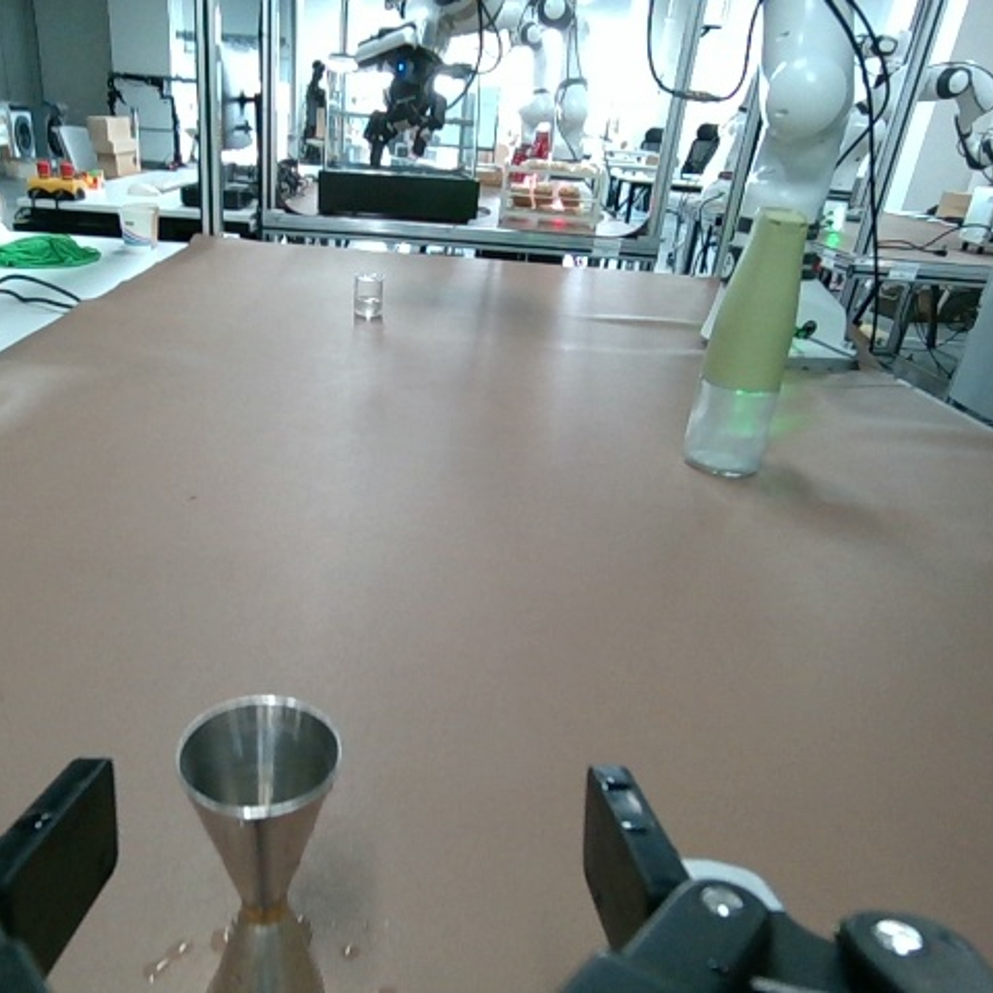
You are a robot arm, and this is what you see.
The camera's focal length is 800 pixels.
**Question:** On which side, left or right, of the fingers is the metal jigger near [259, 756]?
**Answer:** left

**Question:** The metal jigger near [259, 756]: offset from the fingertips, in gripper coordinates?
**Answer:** left by 3.4 cm / down by 2.3 cm / forward by 8.3 cm

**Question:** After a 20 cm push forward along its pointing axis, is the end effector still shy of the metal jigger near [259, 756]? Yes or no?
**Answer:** no

